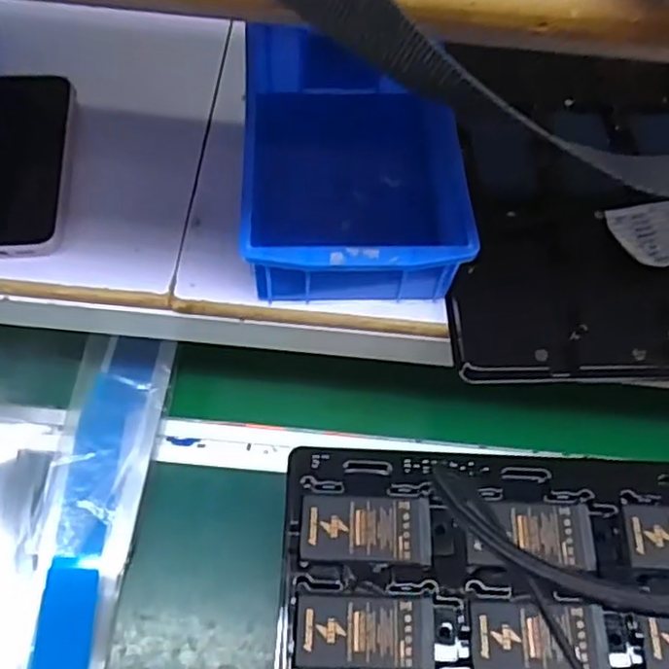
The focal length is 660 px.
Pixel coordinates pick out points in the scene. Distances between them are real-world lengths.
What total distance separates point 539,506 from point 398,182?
0.240 m

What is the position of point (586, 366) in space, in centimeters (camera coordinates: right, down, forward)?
(15.1, 1.9, 39.4)

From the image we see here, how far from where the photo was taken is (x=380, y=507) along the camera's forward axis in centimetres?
43.3

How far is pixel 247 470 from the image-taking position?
0.597m

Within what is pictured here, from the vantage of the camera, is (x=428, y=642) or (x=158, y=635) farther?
(x=158, y=635)

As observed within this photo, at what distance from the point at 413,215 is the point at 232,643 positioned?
1.204 feet

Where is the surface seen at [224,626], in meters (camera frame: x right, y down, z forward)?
(-0.090, 0.239, 0.539)

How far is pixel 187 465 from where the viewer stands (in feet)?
1.924

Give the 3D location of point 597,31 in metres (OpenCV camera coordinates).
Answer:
(0.066, -0.076, 0.166)

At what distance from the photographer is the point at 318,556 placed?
0.419 meters

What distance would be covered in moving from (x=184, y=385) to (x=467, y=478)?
0.295 meters

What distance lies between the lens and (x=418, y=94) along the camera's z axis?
48.3cm

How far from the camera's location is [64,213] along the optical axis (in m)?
0.425

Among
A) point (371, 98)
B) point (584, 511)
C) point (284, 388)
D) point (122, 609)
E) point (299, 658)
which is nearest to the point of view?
point (299, 658)

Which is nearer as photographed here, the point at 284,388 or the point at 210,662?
the point at 210,662

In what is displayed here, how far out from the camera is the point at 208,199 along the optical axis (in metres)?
0.445

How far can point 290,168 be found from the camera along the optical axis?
0.456 meters

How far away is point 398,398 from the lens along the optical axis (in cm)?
65.3

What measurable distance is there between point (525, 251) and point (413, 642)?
25.7 centimetres

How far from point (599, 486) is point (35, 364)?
0.484 metres

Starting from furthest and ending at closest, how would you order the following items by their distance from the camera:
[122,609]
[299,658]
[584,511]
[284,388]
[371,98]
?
[284,388], [122,609], [371,98], [584,511], [299,658]

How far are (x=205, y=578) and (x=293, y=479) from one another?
17.8cm

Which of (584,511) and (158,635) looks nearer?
(584,511)
